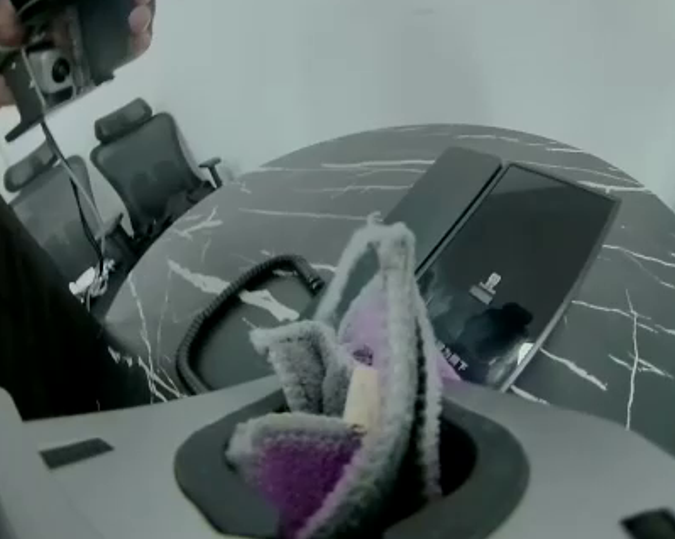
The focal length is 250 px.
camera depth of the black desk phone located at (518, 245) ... 11.6 cm
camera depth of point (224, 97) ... 101.2 cm
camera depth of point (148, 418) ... 5.9 cm
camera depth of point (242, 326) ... 23.6 cm
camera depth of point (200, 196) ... 128.9 cm
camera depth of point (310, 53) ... 69.6 cm
